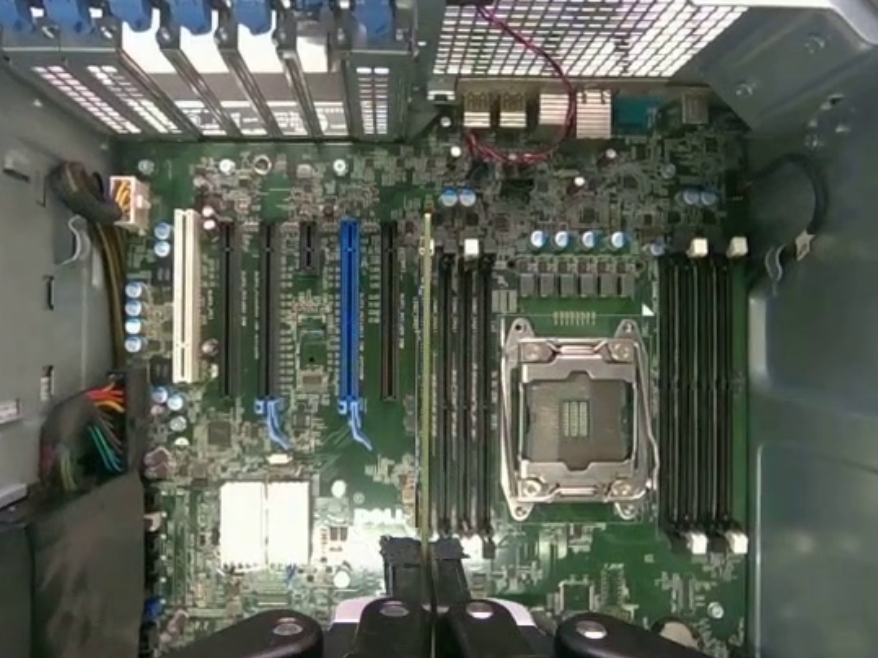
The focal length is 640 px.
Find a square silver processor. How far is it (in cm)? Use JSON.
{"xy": [579, 443], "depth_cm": 32.6}
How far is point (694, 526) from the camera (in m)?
0.322
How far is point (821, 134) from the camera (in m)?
0.272
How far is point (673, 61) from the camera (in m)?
0.276
